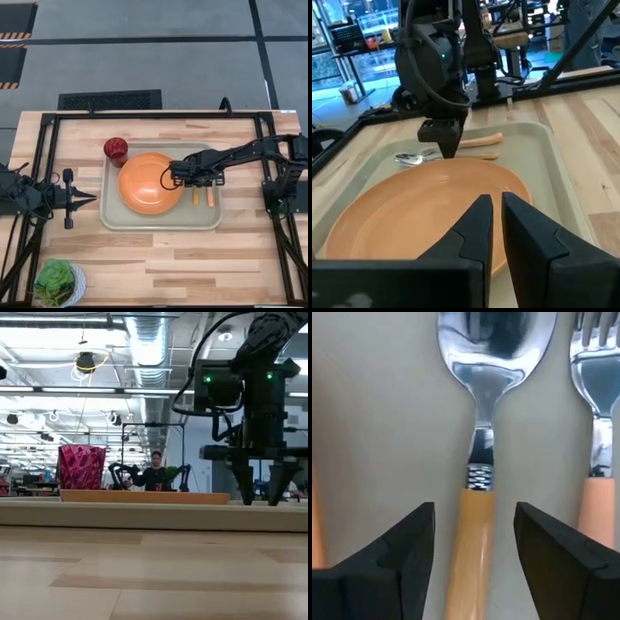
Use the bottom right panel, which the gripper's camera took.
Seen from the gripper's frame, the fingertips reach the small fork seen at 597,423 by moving 5 cm to the right, 3 cm up and 2 cm forward.
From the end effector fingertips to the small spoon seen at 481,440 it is 3 cm.
